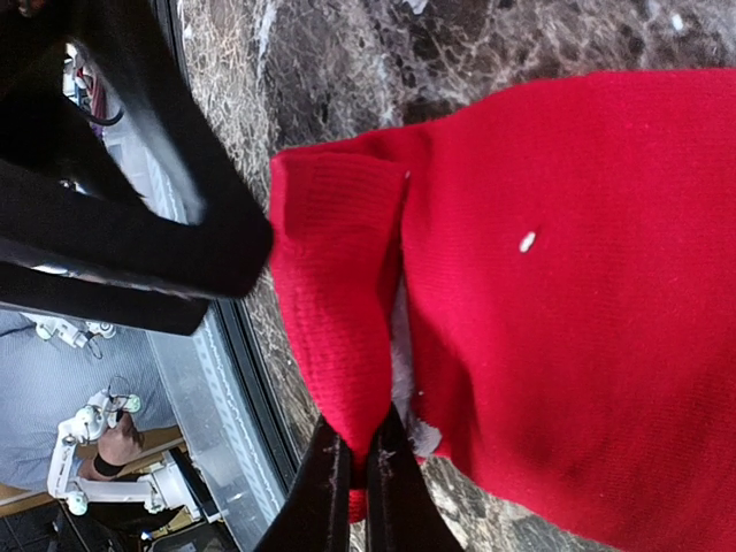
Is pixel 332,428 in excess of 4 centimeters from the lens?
Yes
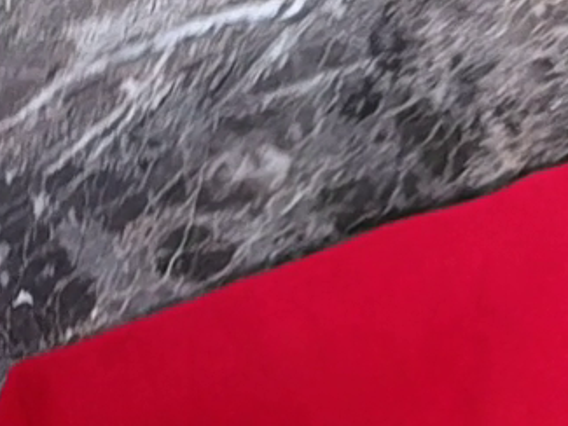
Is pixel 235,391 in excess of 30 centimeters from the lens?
No
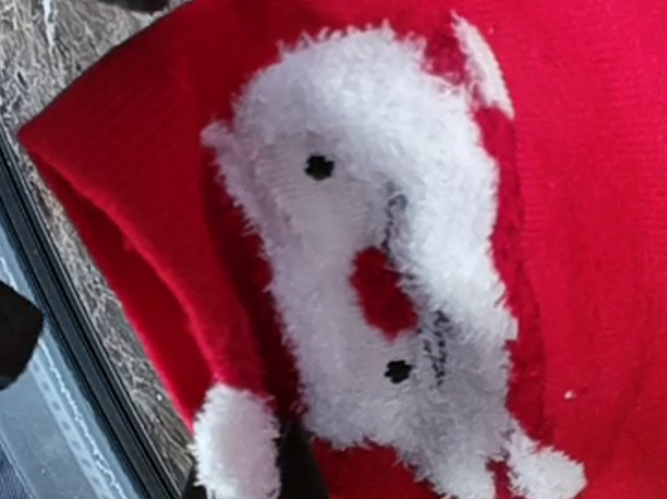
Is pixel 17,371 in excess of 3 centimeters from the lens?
Yes
